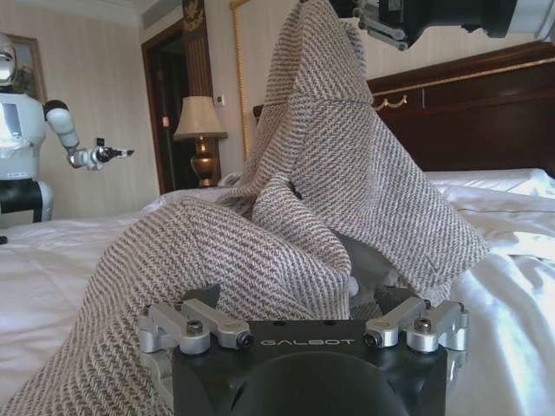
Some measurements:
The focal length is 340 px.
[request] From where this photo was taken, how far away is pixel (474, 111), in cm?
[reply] 156.9 cm
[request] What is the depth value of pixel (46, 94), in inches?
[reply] 119.8 in
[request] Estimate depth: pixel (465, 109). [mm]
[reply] 1592 mm
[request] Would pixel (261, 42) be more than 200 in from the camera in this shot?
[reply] no
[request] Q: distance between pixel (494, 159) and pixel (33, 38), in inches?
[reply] 143.3 in
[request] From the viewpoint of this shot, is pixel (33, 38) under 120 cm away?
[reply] no
